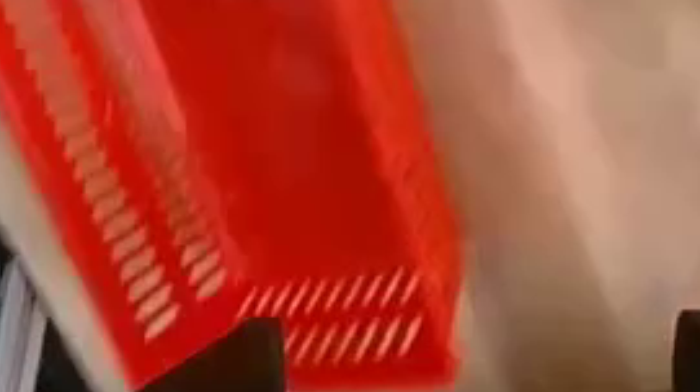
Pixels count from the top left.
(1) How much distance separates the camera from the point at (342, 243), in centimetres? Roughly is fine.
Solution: 28
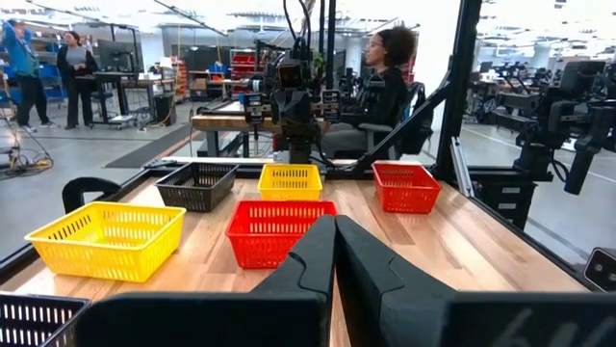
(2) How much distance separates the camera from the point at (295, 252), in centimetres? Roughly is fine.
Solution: 7
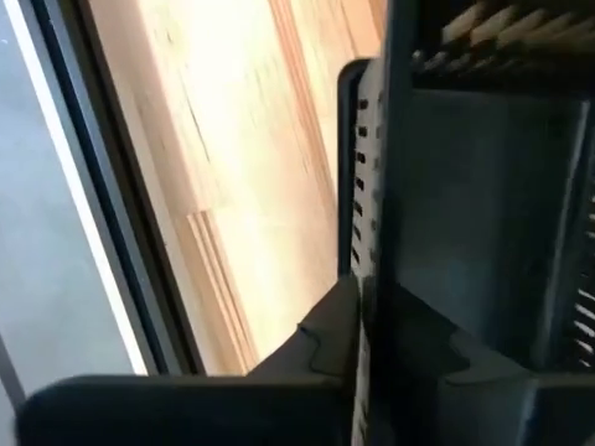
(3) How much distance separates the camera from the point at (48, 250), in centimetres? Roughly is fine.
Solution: 140
